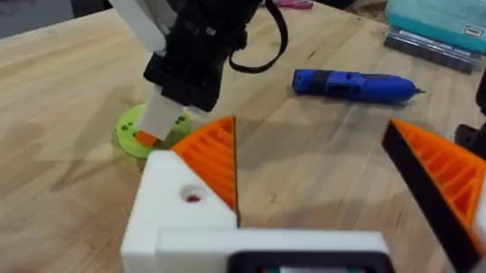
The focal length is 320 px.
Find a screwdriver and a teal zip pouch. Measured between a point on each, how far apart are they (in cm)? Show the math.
Screwdriver: at (351, 84), depth ≈ 52.0 cm
Teal zip pouch: at (445, 13), depth ≈ 70.2 cm
Gap across the image ≈ 31.7 cm
Depth gap = 70.2 - 52.0 = 18.2 cm
Total distance = √(gap across the image² + depth gap²) = √(31.7² + 18.2²) = 36.6 cm
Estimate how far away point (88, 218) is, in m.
0.31
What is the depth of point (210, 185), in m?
0.12
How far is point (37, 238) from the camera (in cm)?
28.8
